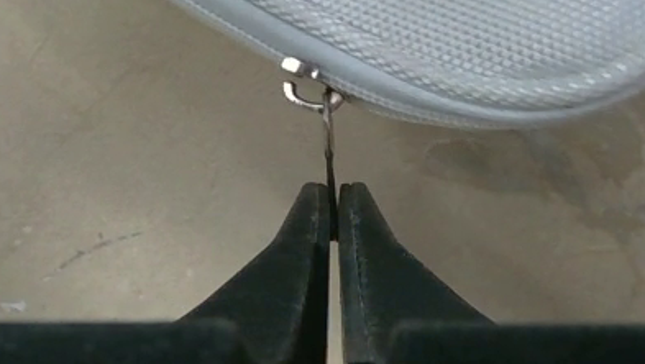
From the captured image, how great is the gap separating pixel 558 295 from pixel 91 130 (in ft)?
0.501

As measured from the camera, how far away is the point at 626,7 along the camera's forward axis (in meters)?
0.120

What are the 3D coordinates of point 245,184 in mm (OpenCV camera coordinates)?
(-24, 0, 223)

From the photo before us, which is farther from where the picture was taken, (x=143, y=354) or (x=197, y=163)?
(x=197, y=163)

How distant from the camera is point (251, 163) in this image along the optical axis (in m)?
0.222

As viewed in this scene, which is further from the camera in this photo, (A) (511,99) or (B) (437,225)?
(B) (437,225)

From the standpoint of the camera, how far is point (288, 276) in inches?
3.76

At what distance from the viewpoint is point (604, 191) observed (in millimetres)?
205

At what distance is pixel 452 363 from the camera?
34mm

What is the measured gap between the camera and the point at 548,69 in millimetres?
120

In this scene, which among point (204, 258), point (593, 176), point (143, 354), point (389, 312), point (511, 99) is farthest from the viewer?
point (204, 258)

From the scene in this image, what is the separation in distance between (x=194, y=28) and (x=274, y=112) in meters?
0.037

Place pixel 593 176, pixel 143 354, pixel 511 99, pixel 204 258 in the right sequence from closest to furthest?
pixel 143 354 → pixel 511 99 → pixel 593 176 → pixel 204 258

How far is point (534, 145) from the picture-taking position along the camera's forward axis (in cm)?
20.8

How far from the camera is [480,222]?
8.32 inches

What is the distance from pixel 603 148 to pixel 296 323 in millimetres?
153

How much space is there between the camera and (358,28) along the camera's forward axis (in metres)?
0.125

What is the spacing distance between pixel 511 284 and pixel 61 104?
152 mm

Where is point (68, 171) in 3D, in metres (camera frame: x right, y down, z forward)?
(-0.082, -0.004, 0.232)

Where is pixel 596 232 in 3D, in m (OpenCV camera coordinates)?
(0.080, 0.014, 0.206)

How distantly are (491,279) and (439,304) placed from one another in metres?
0.131

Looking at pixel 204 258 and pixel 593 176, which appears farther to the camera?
pixel 204 258

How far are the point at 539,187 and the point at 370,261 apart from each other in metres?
0.122
